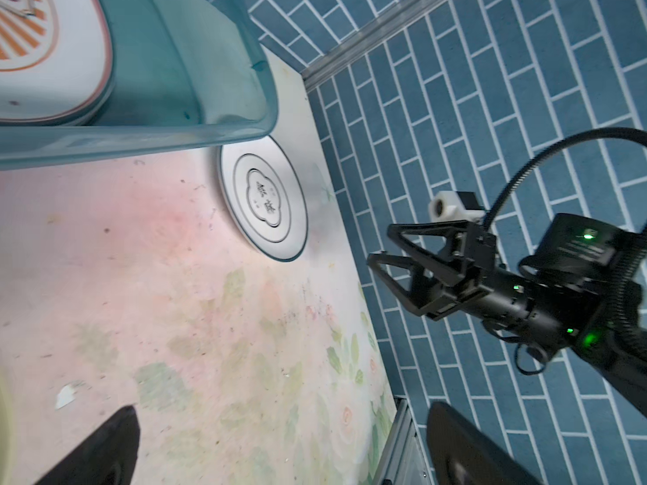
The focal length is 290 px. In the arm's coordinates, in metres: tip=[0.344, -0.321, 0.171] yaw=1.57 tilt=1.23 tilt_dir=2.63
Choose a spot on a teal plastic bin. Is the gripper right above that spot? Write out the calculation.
Teal plastic bin: pixel (189, 93)
Spot straight below the gripper: (68, 410)
Gap right in the picture ≈ 0.026 m
Gap up in the picture ≈ 0.296 m
Picture right, in the arm's axes = (cos(yaw), sin(yaw)) = (cos(1.57), sin(1.57)) = (0.001, 1.000)
Picture up, in the arm's axes = (-sin(yaw), cos(yaw)) = (-1.000, 0.001)
Move = gap right * picture right + gap up * picture up = 0.026 * (0.001, 1.000) + 0.296 * (-1.000, 0.001) = (-0.296, 0.026) m
New position = tip + move = (0.344, -0.321) + (-0.296, 0.026) = (0.048, -0.295) m
Distance to move = sqrt((-0.296)^2 + 0.026^2) = 0.297 m
Lined up (within 0.02 m)? 0.297 >= 0.02, so no
